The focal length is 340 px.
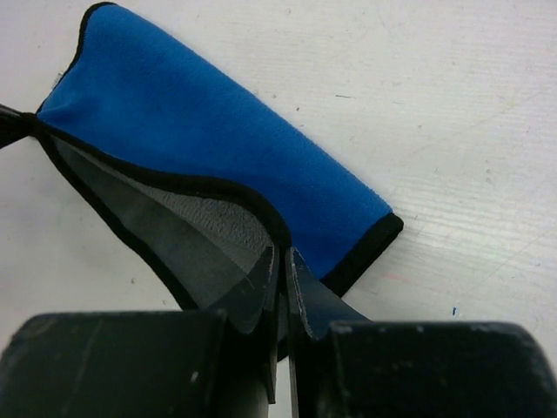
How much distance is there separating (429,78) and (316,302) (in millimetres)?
172

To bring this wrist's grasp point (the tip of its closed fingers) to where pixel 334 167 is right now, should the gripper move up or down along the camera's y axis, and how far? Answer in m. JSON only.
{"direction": "up", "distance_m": 0.045}

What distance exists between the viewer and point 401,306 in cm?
18.4

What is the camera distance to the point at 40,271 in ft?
0.912

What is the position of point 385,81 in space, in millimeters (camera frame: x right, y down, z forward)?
(61, -82, 210)

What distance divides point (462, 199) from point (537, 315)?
0.066 m

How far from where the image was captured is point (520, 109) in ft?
0.596

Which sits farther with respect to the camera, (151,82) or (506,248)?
(151,82)

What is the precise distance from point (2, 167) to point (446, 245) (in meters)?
0.384

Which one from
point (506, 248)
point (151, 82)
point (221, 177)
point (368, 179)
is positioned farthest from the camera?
point (151, 82)

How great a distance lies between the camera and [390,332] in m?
0.033

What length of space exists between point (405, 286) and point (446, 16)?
0.163m

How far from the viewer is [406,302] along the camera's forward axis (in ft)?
0.601

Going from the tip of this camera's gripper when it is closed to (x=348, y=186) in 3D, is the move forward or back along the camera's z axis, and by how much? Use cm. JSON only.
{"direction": "forward", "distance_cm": 4.4}

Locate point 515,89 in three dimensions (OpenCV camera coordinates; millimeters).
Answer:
(126, -68, 184)

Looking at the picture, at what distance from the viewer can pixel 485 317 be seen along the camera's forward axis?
6.70 inches

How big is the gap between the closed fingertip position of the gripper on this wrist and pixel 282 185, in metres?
0.068

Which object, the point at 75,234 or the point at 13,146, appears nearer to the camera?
the point at 75,234

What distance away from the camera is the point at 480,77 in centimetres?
19.1

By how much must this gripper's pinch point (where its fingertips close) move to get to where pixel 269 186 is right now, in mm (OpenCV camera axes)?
(-9, -35, 62)

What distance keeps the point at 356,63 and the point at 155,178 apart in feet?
0.503

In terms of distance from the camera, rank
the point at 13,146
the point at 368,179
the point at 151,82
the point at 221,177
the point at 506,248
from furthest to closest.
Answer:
1. the point at 13,146
2. the point at 151,82
3. the point at 221,177
4. the point at 368,179
5. the point at 506,248

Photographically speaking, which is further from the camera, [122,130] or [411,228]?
[122,130]

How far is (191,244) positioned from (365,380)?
0.700 ft

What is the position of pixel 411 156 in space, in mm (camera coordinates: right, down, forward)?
(72, -33, 196)

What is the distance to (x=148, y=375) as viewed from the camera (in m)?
0.030

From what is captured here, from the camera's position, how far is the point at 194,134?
9.40 inches
